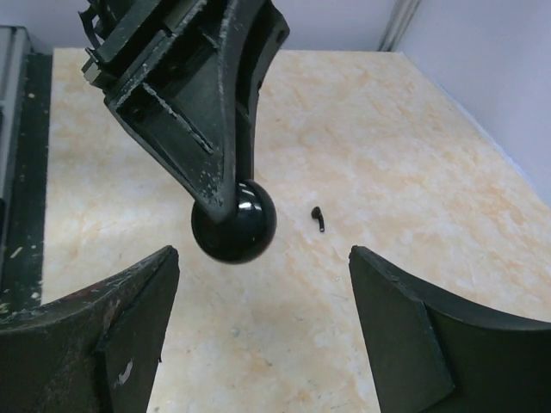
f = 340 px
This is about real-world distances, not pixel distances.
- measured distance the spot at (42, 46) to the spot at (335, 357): 670 mm
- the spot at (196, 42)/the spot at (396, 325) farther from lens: the spot at (196, 42)
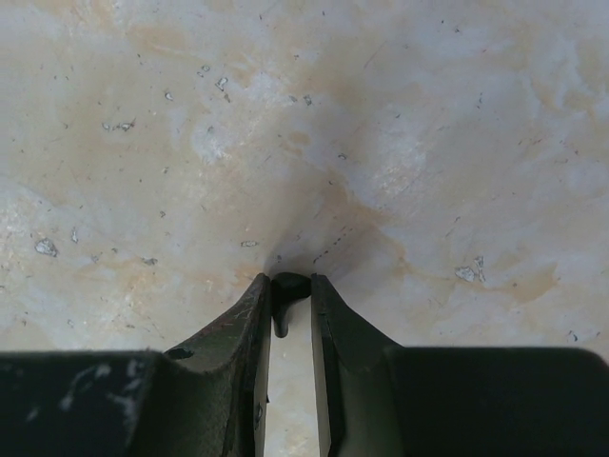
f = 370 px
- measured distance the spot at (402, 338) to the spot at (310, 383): 49 mm
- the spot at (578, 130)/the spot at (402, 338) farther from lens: the spot at (402, 338)
